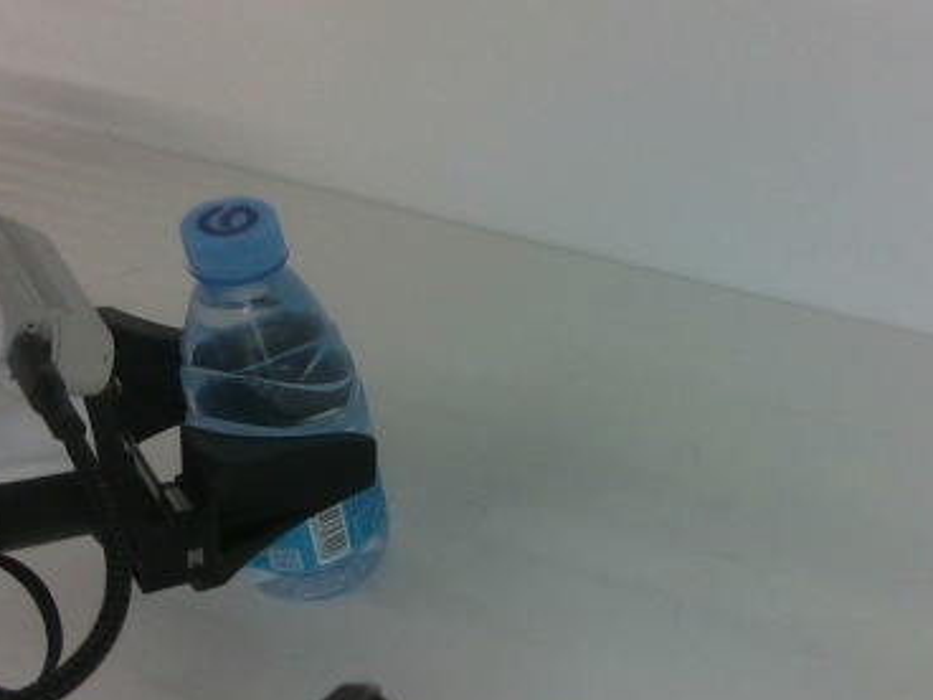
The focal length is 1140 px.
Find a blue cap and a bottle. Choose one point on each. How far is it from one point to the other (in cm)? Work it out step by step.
Blue cap: at (237, 252), depth ≈ 37.3 cm
Bottle: at (270, 379), depth ≈ 39.9 cm
Gap in the image plane ≈ 3.9 cm
Depth gap = 39.9 - 37.3 = 2.6 cm
Total distance = sqrt(gap in the image plane^2 + depth gap^2) = sqrt(3.9^2 + 2.6^2) = 4.7 cm
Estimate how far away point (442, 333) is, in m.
0.615
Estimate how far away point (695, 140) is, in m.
0.607
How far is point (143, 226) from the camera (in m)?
0.681
